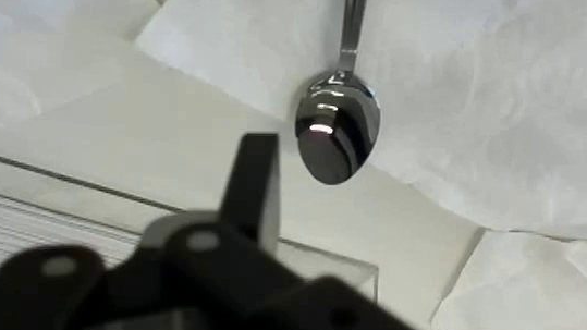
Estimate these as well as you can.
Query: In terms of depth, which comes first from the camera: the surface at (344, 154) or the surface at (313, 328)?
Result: surface at (313, 328)
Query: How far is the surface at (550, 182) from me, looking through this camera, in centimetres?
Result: 37.0
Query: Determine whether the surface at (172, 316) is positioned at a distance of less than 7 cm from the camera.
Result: no
